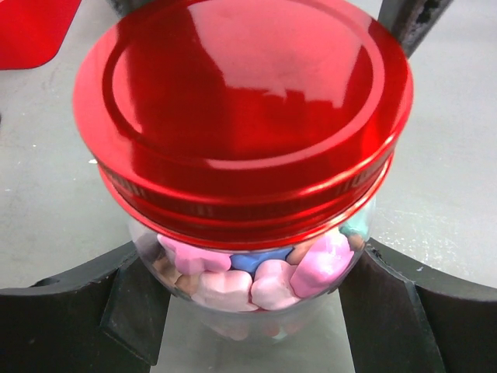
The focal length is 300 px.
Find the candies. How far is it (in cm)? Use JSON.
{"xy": [257, 280], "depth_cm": 8.0}
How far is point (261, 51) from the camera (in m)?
0.062
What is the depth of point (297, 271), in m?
0.077
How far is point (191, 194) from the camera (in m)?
0.049
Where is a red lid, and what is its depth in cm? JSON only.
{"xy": [241, 101], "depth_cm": 5.6}
